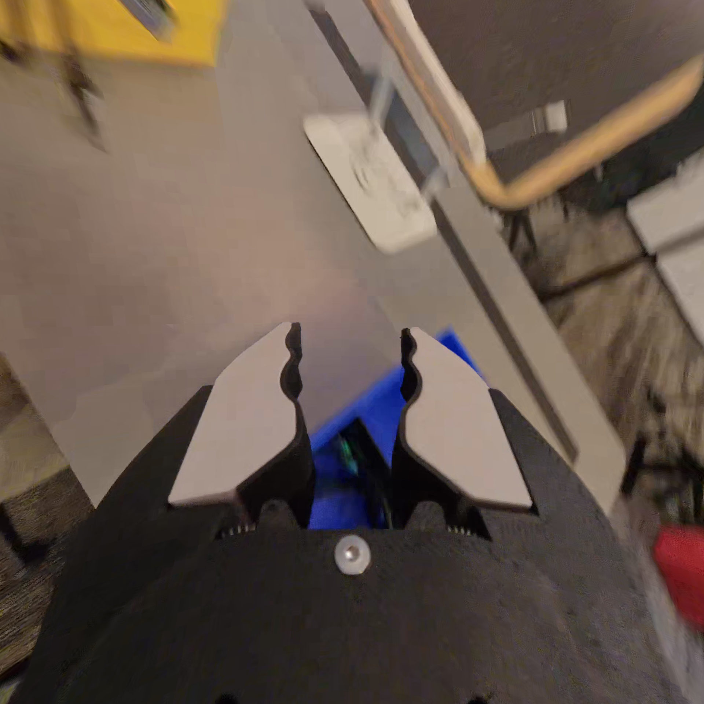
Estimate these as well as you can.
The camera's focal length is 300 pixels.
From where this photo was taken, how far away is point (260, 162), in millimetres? Depth: 392 millimetres.
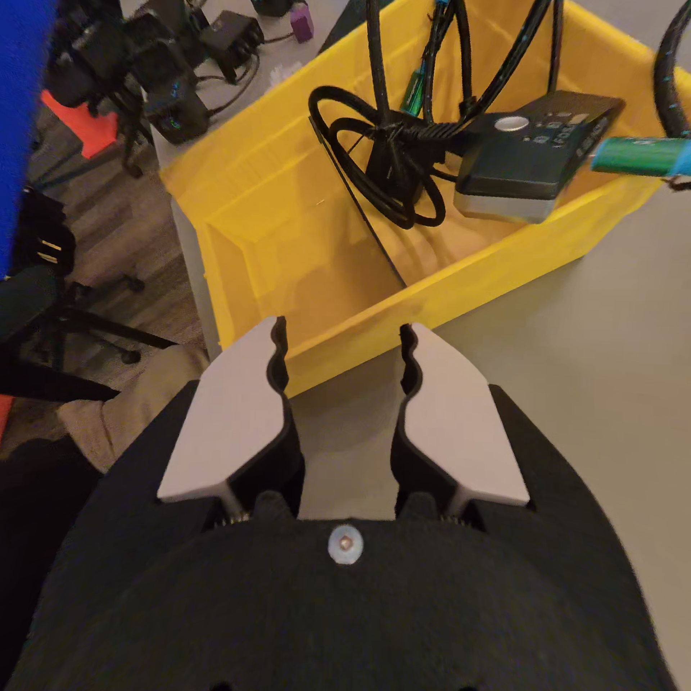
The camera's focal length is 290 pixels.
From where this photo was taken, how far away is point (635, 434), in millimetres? Depth: 177 millimetres.
